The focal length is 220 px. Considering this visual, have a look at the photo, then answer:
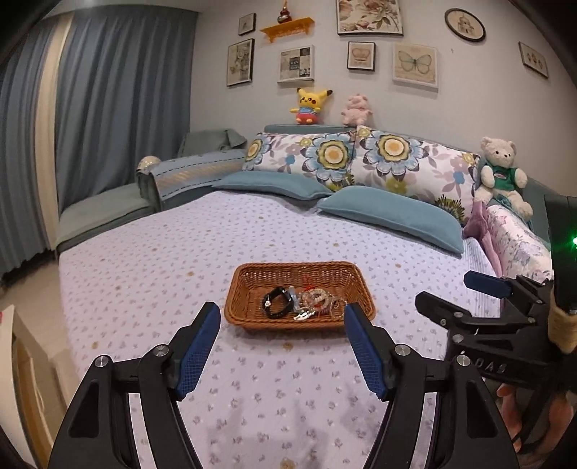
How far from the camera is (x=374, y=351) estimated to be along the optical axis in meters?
0.085

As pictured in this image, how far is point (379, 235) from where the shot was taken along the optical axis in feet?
2.593

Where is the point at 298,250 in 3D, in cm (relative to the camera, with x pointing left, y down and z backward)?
(-5.1, 1.1, -73.7)

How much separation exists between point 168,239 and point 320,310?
2.032ft

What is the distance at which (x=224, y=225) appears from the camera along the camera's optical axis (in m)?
0.872

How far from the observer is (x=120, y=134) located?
153.8cm

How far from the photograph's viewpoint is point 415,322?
0.422 metres

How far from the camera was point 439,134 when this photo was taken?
926 millimetres

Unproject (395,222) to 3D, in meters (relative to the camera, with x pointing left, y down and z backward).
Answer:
(-0.434, -0.099, -0.782)

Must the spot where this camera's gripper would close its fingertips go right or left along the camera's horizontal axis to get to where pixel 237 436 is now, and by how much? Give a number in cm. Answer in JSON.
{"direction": "left", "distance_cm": 6.6}

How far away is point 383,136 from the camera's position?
3.130ft

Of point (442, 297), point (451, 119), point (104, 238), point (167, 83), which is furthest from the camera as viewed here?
point (167, 83)

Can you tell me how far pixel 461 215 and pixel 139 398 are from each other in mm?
1242

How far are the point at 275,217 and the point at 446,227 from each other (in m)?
0.708

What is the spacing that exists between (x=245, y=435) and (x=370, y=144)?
47.45 inches

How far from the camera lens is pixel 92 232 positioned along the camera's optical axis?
0.926 metres

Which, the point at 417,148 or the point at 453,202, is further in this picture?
the point at 417,148

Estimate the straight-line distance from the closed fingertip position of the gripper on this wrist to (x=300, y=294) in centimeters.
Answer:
36.3

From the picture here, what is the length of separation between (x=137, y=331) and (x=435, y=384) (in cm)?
50.6

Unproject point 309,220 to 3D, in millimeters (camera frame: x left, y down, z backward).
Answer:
(-111, -111, -908)

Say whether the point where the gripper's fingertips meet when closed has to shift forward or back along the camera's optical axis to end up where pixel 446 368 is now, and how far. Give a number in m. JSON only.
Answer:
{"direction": "back", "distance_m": 0.063}

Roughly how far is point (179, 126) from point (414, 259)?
2.551m

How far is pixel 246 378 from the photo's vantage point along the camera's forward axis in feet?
1.075

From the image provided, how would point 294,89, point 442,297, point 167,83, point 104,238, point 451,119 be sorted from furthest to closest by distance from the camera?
point 167,83
point 294,89
point 451,119
point 104,238
point 442,297

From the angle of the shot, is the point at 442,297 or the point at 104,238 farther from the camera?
the point at 104,238

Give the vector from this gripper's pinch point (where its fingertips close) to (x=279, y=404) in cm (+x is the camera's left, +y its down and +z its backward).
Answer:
(0.5, 21.0, -15.5)
